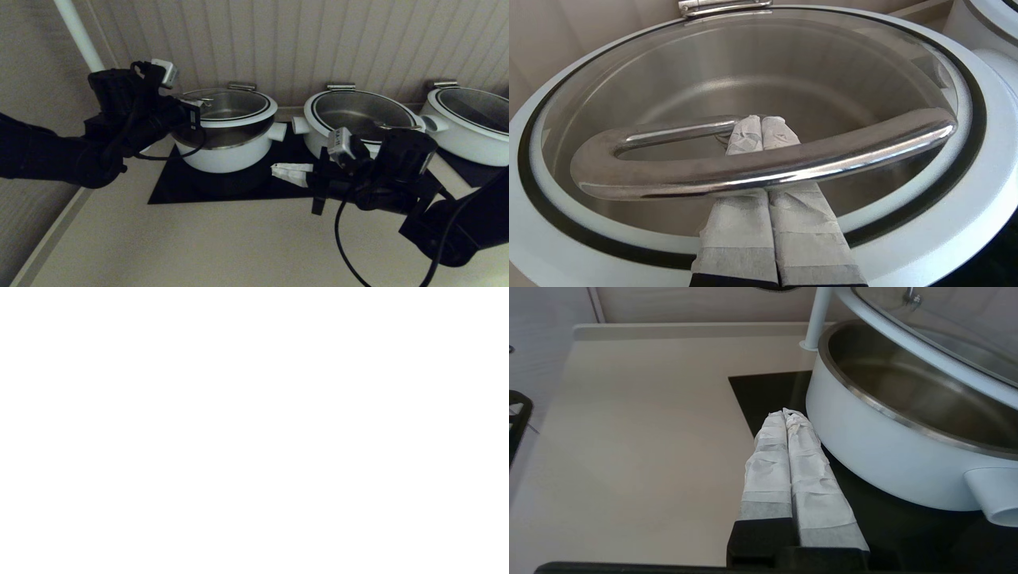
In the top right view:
Operator: What is the direct line distance between the point at x=559, y=27 and the point at x=516, y=81 (mm)?
Robot: 86 millimetres.
Operator: please estimate depth for the point at x=722, y=2
In mm, please.
Robot: 407 millimetres.
Operator: Need depth of the point at x=1016, y=16 from the camera. In mm, please.
Robot: 309 millimetres.
Operator: Can you tell how far the point at x=516, y=81 is from the camera (mm)?
Robot: 386 millimetres.
